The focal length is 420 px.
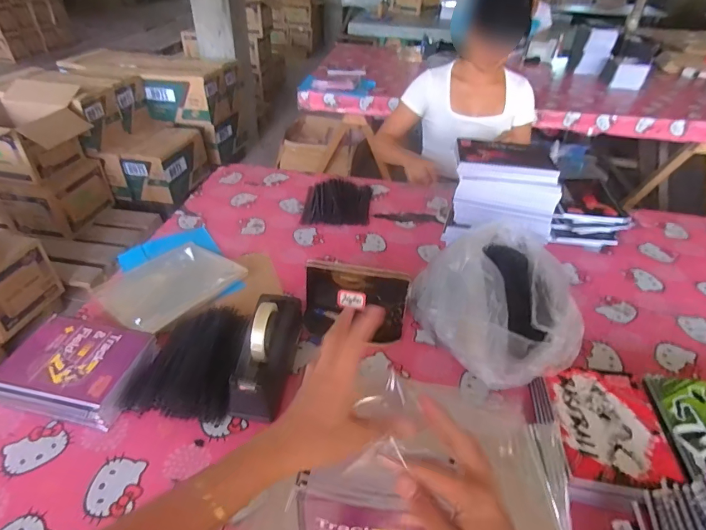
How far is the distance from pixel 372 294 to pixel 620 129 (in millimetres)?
1961

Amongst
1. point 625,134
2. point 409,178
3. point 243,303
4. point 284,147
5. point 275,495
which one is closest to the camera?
point 275,495

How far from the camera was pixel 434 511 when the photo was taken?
0.33 metres

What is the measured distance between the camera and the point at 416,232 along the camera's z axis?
1123 millimetres

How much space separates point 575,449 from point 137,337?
72.0 cm

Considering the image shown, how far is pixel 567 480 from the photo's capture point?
0.57 m

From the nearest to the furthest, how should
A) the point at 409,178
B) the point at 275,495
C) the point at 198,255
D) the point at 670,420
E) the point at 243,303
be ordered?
the point at 275,495 → the point at 670,420 → the point at 243,303 → the point at 198,255 → the point at 409,178

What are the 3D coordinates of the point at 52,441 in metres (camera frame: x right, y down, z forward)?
(-0.460, 0.269, 0.627)

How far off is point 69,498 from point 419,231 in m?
0.90

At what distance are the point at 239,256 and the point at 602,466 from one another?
81.2 centimetres

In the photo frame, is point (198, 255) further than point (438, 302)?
Yes

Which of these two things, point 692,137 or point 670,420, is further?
point 692,137

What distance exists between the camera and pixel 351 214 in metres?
1.15

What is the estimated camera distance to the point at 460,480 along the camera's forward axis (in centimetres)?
33.1

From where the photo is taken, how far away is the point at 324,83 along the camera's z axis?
228.9cm

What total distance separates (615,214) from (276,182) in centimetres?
94.9

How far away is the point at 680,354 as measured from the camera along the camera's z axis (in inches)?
32.10

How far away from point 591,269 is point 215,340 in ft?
2.87

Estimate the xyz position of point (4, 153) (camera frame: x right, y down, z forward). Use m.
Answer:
(-1.899, -0.604, 2.223)

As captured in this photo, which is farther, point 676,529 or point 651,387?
point 651,387

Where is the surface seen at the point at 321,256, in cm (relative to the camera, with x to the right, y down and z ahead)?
(-7.9, -2.0, 103.5)

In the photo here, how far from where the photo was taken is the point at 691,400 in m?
0.68

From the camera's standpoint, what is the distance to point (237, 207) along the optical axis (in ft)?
3.91
